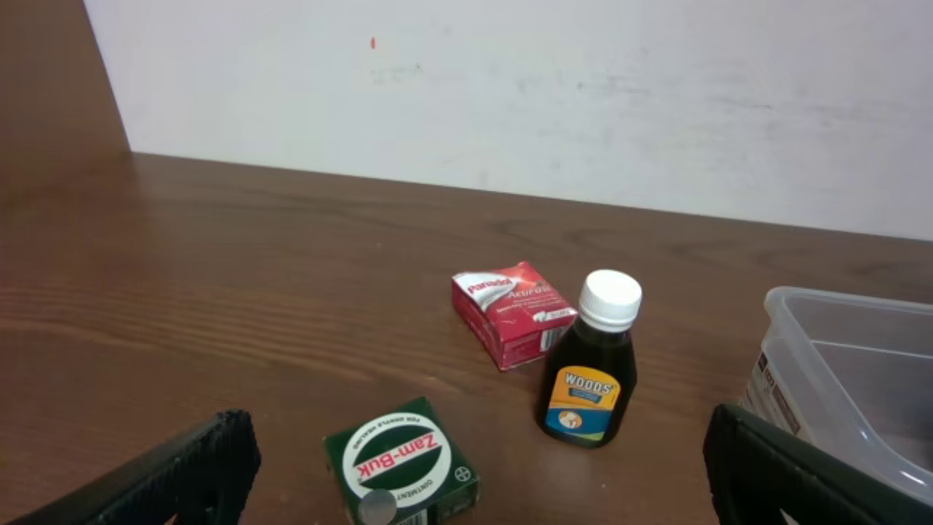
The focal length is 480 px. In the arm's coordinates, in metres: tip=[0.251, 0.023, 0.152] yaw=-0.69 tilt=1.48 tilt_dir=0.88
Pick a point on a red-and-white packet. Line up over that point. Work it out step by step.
Red-and-white packet: pixel (516, 312)
Going straight down, the gripper lands: below the picture
Offset right in the picture ≈ 0.044 m
Offset up in the picture ≈ 0.212 m
Picture right, in the arm's axes = (cos(yaw), sin(yaw)) = (cos(-0.69), sin(-0.69)) = (0.771, -0.637)
Picture up, in the arm's axes = (-sin(yaw), cos(yaw)) = (0.637, 0.771)
Move = offset right * picture right + offset up * picture up = 0.044 * (0.771, -0.637) + 0.212 * (0.637, 0.771) = (0.169, 0.135) m
Goal = tip + move = (0.251, 0.023) + (0.169, 0.135) = (0.420, 0.158) m
Distance to move = sqrt(0.169^2 + 0.135^2) = 0.216 m
Already lined up (within 0.02 m)? 0.216 >= 0.02, so no
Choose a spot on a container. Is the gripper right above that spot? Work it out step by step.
Container: pixel (856, 350)
Going straight down, the gripper lands: below the picture
Offset right in the picture ≈ 0.246 m
Offset up in the picture ≈ 0.156 m
Picture right, in the arm's axes = (cos(yaw), sin(yaw)) = (cos(-0.69), sin(-0.69)) = (0.771, -0.637)
Picture up, in the arm's axes = (-sin(yaw), cos(yaw)) = (0.637, 0.771)
Move = offset right * picture right + offset up * picture up = 0.246 * (0.771, -0.637) + 0.156 * (0.637, 0.771) = (0.289, -0.036) m
Goal = tip + move = (0.251, 0.023) + (0.289, -0.036) = (0.540, -0.013) m
Distance to move = sqrt(0.289^2 + (-0.036)^2) = 0.291 m
Lined up (within 0.02 m)? 0.291 >= 0.02, so no
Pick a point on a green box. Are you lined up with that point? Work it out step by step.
Green box: pixel (397, 457)
Going straight down, the gripper lands: below the picture
Offset right in the picture ≈ -0.026 m
Offset up in the picture ≈ 0.094 m
Picture right, in the arm's axes = (cos(yaw), sin(yaw)) = (cos(-0.69), sin(-0.69)) = (0.771, -0.637)
Picture up, in the arm's axes = (-sin(yaw), cos(yaw)) = (0.637, 0.771)
Move = offset right * picture right + offset up * picture up = -0.026 * (0.771, -0.637) + 0.094 * (0.637, 0.771) = (0.040, 0.089) m
Goal = tip + move = (0.251, 0.023) + (0.040, 0.089) = (0.291, 0.112) m
Distance to move = sqrt(0.040^2 + 0.089^2) = 0.098 m
Lined up (within 0.02 m)? 0.098 >= 0.02, so no
